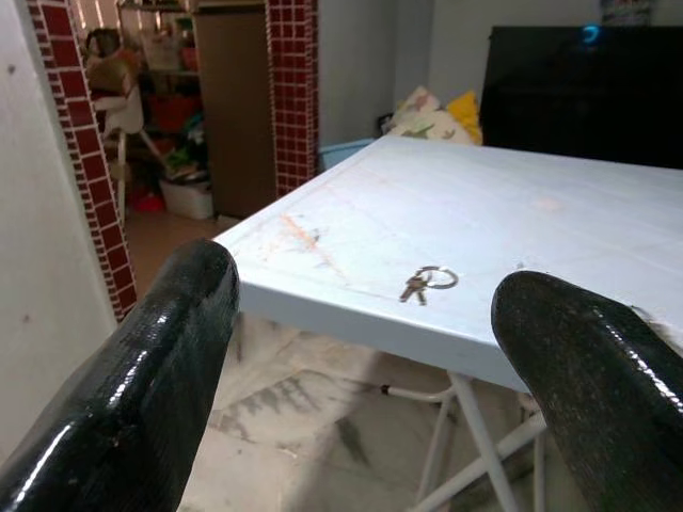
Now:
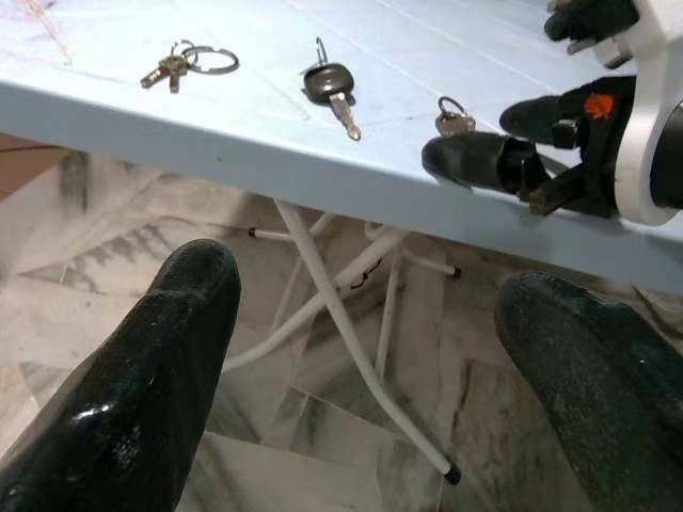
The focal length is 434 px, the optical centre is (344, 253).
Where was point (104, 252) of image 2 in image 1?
[254, 402]
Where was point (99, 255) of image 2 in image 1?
[250, 404]
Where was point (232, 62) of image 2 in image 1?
[452, 279]
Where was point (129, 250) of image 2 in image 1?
[275, 401]
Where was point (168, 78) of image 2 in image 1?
[415, 294]
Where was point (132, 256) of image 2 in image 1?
[278, 407]
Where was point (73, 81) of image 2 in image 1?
[356, 298]
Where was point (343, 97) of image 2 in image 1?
hidden
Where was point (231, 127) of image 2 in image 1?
[473, 334]
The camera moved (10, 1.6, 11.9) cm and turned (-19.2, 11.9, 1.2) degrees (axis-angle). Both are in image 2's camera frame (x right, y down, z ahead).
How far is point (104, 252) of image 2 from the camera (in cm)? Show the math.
Match in image 1: (254, 402)
Lens distortion: small
Without the rotation = (254, 402) rotated by (19.2, -11.9, -1.2) degrees = (164, 258)
Shift in x = 164 - 104 = 60 px
Pixels from centre = 164 - 344 = -180 px
Depth = (focal length * move right - pixels from centre * move ahead) / shift = (434 * 10 - (-180) * 11.9) / 60 = (4340 - (-2142)) / 60 = 6482 / 60 = 108.0 cm
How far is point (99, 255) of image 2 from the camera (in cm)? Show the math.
Match in image 1: (250, 404)
Lens distortion: small
Without the rotation = (250, 404) rotated by (19.2, -11.9, -1.2) degrees = (160, 260)
Shift in x = 160 - 99 = 61 px
Pixels from centre = 160 - 344 = -184 px
Depth = (focal length * move right - pixels from centre * move ahead) / shift = (434 * 10 - (-184) * 11.9) / 61 = (4340 - (-2189.6)) / 61 = 6529.6 / 61 = 107.0 cm
